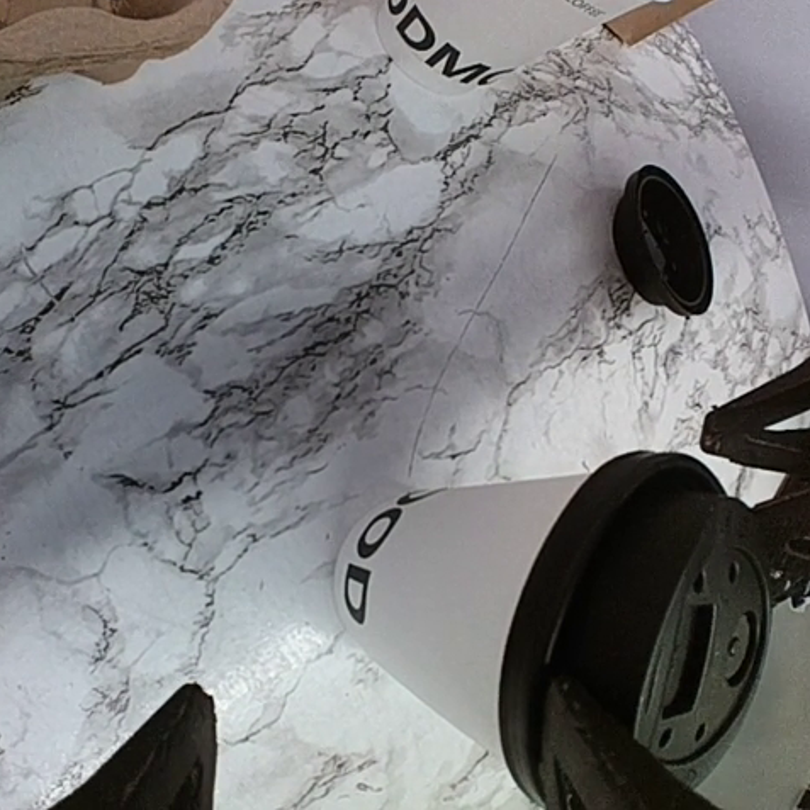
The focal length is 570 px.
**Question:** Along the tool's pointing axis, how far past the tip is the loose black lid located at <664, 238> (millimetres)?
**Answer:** 260 mm

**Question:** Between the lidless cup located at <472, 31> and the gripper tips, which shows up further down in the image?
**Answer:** the gripper tips

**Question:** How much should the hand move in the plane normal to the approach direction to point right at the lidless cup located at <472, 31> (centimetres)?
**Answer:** right: 3.8 cm, up: 14.4 cm

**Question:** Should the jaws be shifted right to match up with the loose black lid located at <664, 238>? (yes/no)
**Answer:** yes

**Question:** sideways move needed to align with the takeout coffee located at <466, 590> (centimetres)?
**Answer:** right: 1.9 cm

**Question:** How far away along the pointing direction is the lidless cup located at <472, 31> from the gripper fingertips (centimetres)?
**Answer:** 16.9 cm

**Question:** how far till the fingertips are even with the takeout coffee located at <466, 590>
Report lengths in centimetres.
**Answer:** 2.9 cm

